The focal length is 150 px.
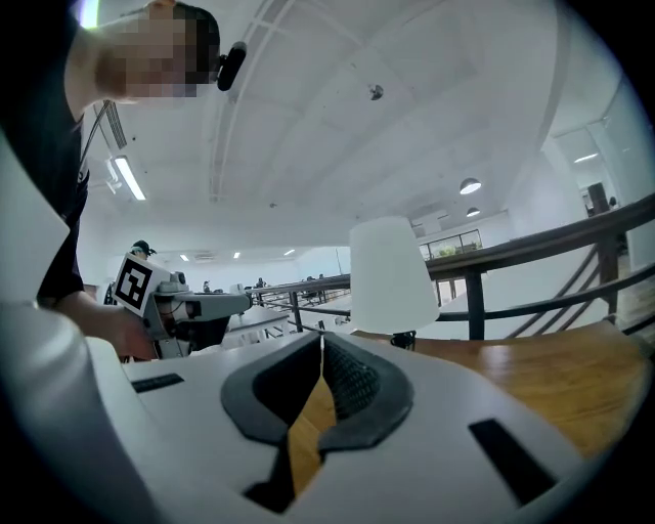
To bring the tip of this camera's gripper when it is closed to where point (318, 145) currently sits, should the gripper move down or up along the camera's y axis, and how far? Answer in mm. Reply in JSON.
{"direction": "up", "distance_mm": 2446}

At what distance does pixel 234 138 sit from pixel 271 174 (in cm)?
130.2

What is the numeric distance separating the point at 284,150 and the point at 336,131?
1136 millimetres

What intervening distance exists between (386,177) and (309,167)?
2.267m

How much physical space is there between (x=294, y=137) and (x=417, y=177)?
372.8 cm

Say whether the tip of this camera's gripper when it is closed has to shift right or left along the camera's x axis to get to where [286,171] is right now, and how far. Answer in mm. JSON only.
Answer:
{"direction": "left", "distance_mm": 991}

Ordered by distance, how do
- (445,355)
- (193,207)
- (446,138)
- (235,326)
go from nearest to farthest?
1. (445,355)
2. (235,326)
3. (446,138)
4. (193,207)

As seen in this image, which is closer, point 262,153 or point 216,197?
point 262,153

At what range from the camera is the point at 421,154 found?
10.247 ft

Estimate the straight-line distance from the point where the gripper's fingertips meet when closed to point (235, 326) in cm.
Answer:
144.6

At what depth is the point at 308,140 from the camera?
104.17 inches

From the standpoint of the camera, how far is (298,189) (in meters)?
4.201

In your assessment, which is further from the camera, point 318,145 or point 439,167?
point 439,167

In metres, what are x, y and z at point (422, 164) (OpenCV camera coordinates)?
(2.623, -2.640, 3.485)

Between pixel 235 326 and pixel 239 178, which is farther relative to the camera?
pixel 239 178

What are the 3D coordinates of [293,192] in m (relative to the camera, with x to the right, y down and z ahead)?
(-1.001, -1.966, 4.291)

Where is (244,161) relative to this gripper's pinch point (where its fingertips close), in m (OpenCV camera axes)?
(-1.749, -2.136, 2.609)

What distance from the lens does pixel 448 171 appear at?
362.6cm

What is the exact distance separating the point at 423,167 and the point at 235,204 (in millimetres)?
5379

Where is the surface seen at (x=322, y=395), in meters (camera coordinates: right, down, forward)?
(-0.012, 0.367, 0.338)

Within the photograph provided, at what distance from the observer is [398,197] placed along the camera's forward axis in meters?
5.074

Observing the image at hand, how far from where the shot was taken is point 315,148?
9.491 feet

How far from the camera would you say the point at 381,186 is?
450.6 cm

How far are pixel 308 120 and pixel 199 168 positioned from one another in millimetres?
2316

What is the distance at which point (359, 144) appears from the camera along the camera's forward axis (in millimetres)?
2917

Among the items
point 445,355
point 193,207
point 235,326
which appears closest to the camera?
point 445,355

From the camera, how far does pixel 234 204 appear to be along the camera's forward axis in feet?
12.513
